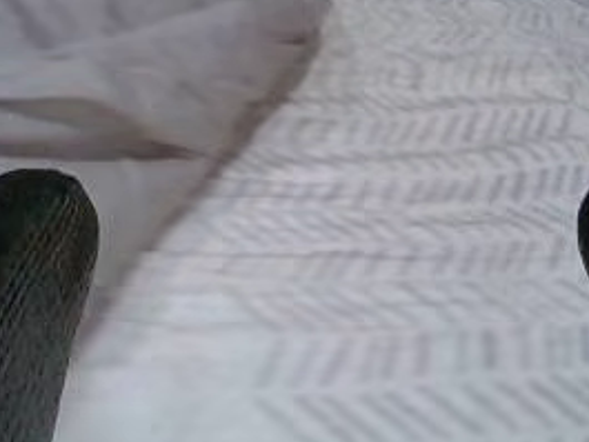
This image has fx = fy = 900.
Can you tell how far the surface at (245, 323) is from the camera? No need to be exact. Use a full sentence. The estimated depth of the surface at (245, 323) from the camera is 48cm.
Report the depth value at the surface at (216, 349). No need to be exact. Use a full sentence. The depth of the surface at (216, 349) is 47cm.
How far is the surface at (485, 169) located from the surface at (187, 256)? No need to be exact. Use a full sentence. A straight line from the surface at (485, 169) to the surface at (187, 256) would be 23cm long.
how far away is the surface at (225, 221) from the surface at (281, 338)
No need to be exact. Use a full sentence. The real-world distance between the surface at (281, 338) and the surface at (225, 221) is approximately 9cm.
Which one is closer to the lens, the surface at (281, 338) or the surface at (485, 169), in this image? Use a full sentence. The surface at (281, 338) and the surface at (485, 169) differ in depth, and the closer of them is the surface at (281, 338).
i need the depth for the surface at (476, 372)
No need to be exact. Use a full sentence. The surface at (476, 372) has a depth from the camera of 48cm.
